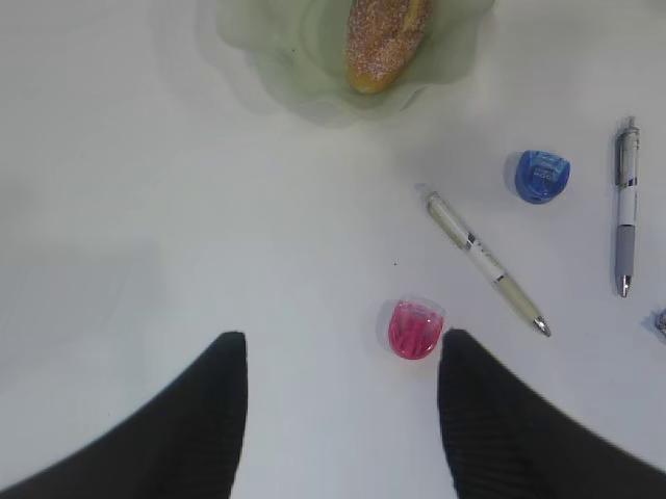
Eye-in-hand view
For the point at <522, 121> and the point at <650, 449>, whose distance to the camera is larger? The point at <522, 121>
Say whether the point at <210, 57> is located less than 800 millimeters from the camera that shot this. Yep
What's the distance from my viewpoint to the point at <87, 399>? 391 millimeters
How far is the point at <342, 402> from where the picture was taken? 384 millimeters
